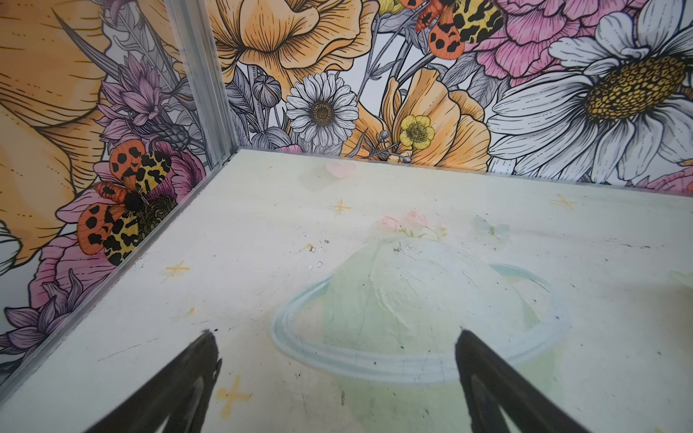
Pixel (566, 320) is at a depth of 222 millimetres.
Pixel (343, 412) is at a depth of 168 millimetres.
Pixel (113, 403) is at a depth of 167 millimetres.
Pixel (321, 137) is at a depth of 459 millimetres.
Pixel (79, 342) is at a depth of 194 millimetres.
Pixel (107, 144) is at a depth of 276 millimetres.
